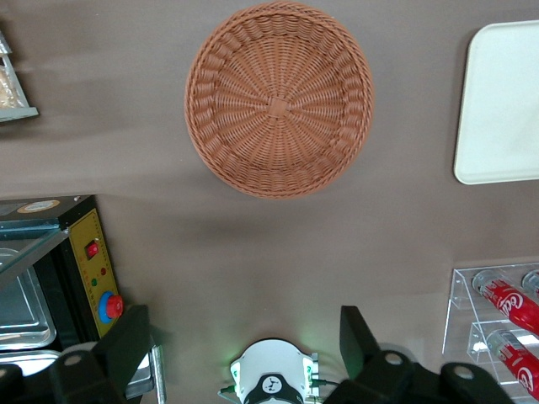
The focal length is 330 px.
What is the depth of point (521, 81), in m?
0.552
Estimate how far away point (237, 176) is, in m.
0.556
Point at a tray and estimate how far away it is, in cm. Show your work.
Location: (502, 100)
Endpoints: (496, 23), (496, 183)
Size in pixels = 183 - 23 = 160 px
Real size ≈ 27.1 cm
Depth = focal length * real size / size in pixels = 330 * 27.1 / 160 = 55.9 cm
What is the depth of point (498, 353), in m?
0.629
